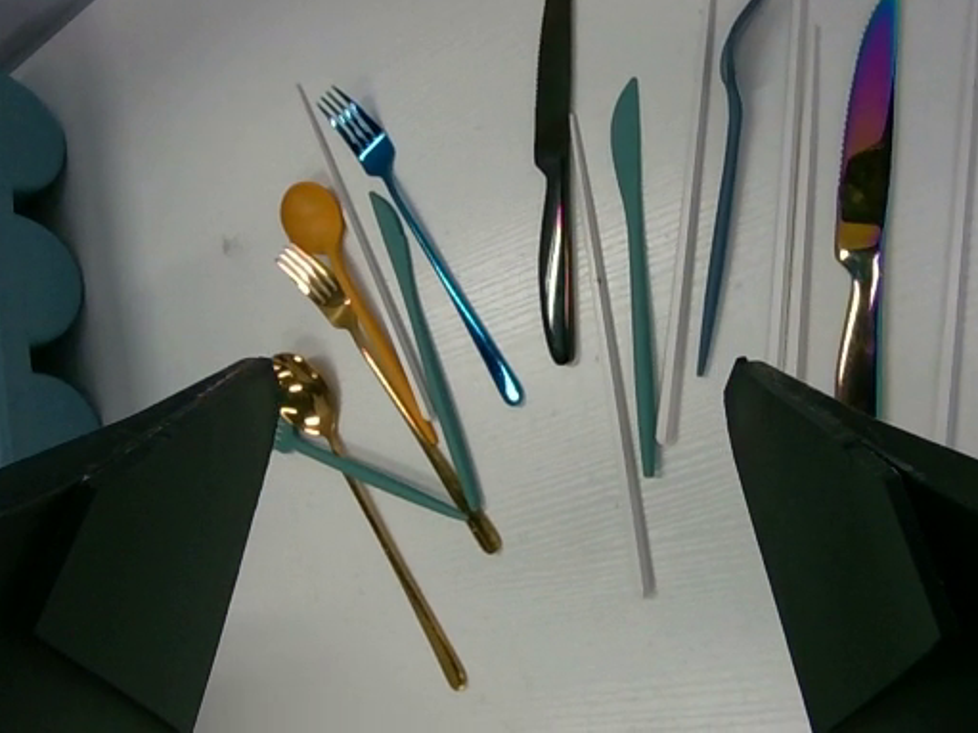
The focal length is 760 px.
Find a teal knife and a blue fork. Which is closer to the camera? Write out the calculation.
Teal knife: pixel (636, 257), depth ≈ 35.5 cm
Blue fork: pixel (427, 245), depth ≈ 41.4 cm
Compare the depths: 35.5 < 41.4
Closer: teal knife
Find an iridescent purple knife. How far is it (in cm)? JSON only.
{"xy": [867, 138], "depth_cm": 30.7}
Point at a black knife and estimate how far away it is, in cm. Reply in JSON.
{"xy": [552, 161], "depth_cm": 38.0}
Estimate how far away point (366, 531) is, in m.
0.423
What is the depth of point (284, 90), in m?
0.487
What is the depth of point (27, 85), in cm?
64.5
